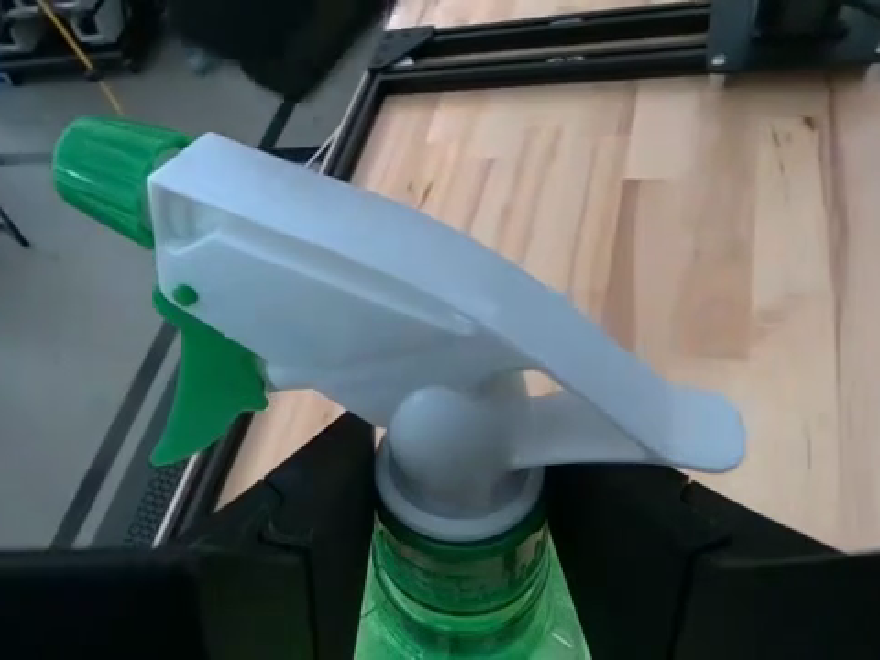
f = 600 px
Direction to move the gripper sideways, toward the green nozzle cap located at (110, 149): left.
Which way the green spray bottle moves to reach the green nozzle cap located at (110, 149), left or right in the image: left.
